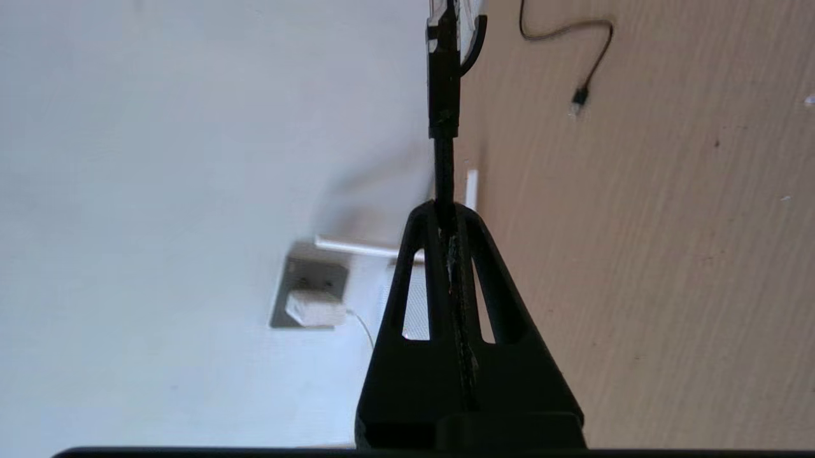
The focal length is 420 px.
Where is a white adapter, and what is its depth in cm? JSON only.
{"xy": [312, 309], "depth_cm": 48.9}
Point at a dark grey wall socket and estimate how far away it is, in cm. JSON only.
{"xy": [304, 275], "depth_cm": 50.2}
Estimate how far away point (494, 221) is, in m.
0.508
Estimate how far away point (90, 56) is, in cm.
33.3
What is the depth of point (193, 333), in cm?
43.4
